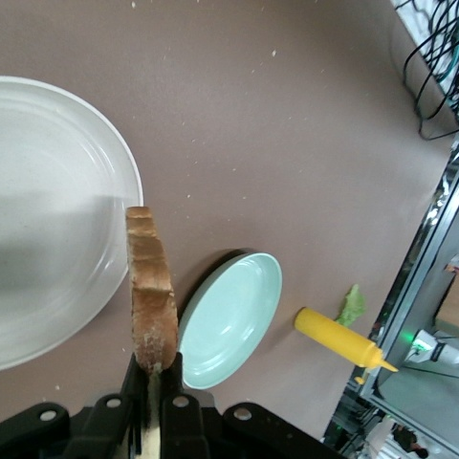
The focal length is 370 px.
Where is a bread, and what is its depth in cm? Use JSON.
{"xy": [153, 306], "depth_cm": 13.2}
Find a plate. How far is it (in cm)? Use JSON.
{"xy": [5, 182], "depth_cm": 24.2}
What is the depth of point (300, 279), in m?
0.672
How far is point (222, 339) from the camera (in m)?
0.532
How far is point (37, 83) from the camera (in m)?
0.216
